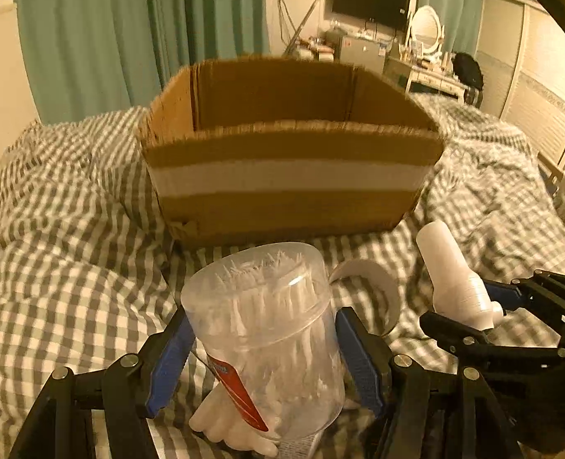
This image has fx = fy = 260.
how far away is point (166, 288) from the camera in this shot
Around 23.4 cm.
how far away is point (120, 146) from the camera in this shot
Around 39.2 cm.
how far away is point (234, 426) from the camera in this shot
Around 14.1 cm.
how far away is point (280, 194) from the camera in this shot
Around 21.8 cm.
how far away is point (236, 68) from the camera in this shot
Around 32.0 cm.
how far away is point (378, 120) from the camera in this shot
Around 31.9 cm.
